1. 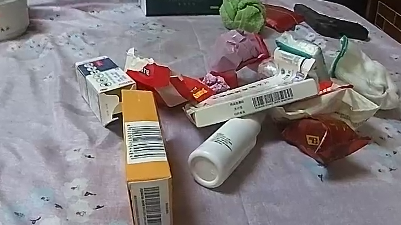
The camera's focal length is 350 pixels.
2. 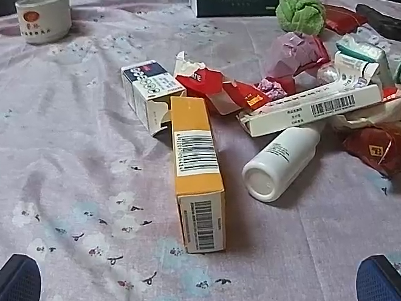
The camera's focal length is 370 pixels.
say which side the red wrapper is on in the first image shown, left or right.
Right.

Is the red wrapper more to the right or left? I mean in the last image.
Right.

